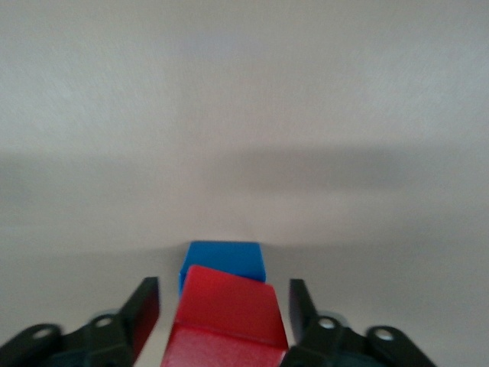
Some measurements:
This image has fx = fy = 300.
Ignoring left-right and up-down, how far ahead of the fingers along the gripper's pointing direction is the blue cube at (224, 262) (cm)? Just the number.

2.4

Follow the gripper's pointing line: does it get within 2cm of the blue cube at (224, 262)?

Yes

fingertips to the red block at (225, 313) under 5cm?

Yes

